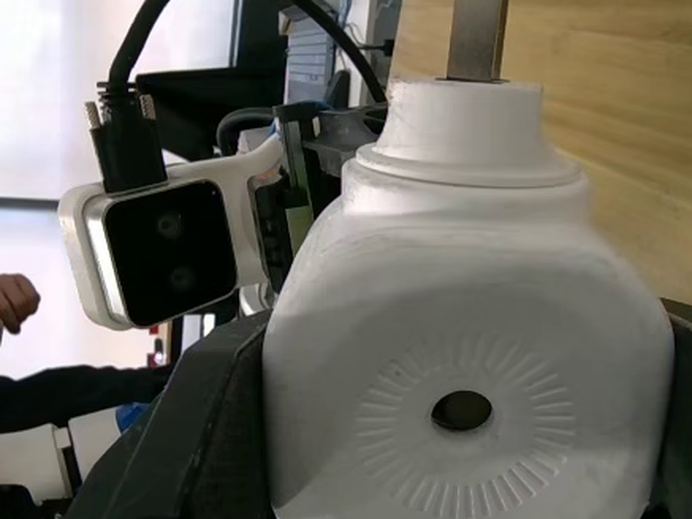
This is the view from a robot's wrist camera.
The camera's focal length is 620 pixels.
Seen from the camera, point (x=406, y=258) lies at a depth of 7.6 centimeters.
The segment joining point (x=673, y=57) and point (x=122, y=247) has a length of 30.0 centimeters.
From the lens, point (x=285, y=450) is about 8.6 centimeters away.
From where the picture was taken, point (x=122, y=247) is about 18.9 centimeters away.
